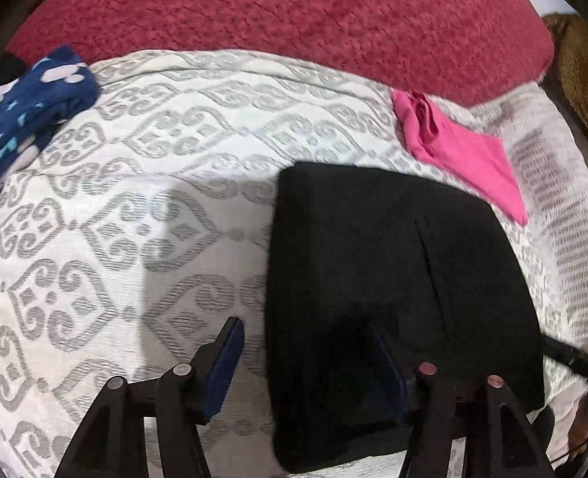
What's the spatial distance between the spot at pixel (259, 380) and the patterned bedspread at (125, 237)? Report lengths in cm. Estimated: 12.7 centimeters.
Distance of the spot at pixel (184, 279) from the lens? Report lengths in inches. Maybe 5.5 inches.
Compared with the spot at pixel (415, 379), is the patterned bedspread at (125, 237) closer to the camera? no
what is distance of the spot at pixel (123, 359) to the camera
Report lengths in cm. Roughly 10.8 centimeters from the viewpoint.
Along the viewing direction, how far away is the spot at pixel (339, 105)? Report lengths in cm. 25.6 centimeters or so.
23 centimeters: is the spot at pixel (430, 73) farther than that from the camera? yes
